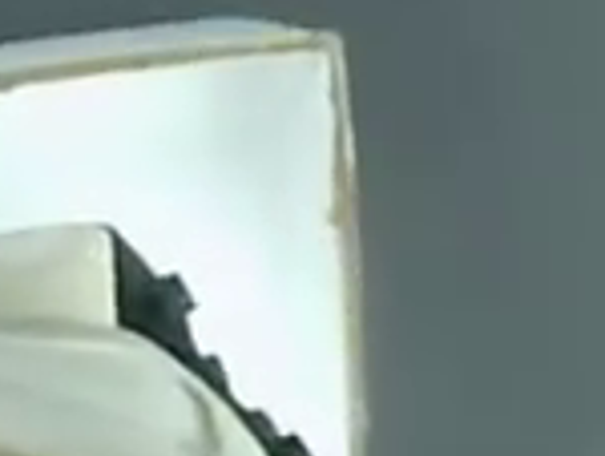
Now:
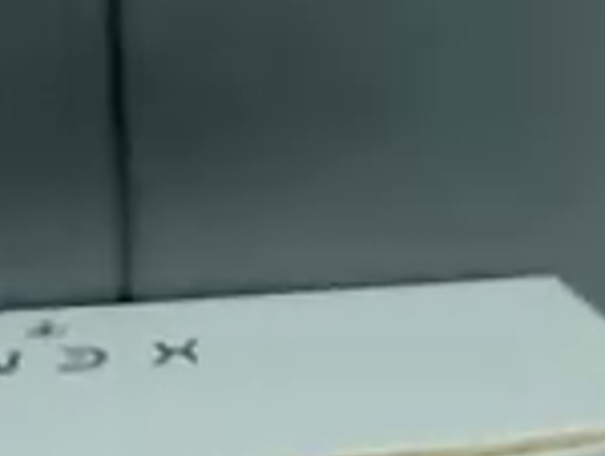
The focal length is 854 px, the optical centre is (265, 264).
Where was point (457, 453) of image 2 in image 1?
[64, 73]
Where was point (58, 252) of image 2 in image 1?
out of view
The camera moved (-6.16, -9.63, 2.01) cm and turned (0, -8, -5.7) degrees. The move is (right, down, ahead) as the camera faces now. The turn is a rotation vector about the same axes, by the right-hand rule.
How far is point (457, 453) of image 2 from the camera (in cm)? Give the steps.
Same point in image 1: (64, 73)
Lens distortion: too large to triangulate
Depth by eye ≈ 19.4 cm
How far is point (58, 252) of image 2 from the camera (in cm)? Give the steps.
Same point in image 1: out of view, so can't triangulate
Depth by eye ≈ 26.9 cm
